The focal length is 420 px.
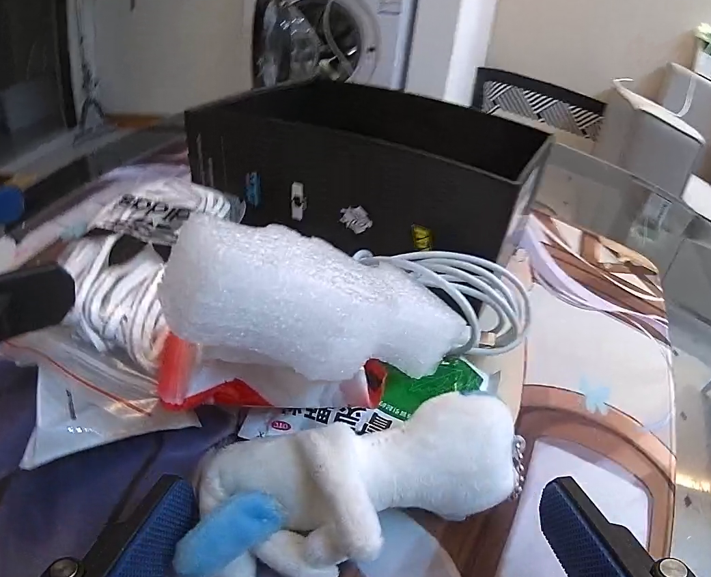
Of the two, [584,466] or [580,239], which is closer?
[584,466]

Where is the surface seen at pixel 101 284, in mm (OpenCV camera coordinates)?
(-86, -5, 124)

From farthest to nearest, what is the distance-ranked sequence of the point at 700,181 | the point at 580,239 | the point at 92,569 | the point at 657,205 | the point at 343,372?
the point at 700,181 → the point at 657,205 → the point at 580,239 → the point at 343,372 → the point at 92,569

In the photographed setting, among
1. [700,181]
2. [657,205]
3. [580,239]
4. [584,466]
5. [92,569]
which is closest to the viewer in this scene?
[92,569]

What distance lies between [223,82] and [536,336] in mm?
1784

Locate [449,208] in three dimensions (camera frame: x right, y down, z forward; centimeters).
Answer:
(3.6, -3.2, 15.9)

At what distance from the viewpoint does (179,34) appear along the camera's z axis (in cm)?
150.1

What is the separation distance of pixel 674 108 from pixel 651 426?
155.9 centimetres

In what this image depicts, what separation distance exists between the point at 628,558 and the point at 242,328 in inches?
3.63

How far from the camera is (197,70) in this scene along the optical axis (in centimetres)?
158.5

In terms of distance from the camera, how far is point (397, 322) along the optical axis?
114 mm

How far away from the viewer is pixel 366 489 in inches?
3.56

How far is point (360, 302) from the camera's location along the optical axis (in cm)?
9.5

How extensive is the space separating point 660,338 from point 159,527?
0.255m

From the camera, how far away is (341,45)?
47.22 inches

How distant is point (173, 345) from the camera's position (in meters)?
0.117

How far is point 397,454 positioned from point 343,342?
0.032 metres

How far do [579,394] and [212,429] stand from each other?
15.0 centimetres

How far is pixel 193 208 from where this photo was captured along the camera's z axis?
16.7cm

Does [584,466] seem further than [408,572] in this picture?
Yes

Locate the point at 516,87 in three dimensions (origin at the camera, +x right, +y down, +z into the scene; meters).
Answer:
(0.630, -0.846, 1.477)

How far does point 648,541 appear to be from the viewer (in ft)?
0.340

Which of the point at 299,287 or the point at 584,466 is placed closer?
the point at 299,287
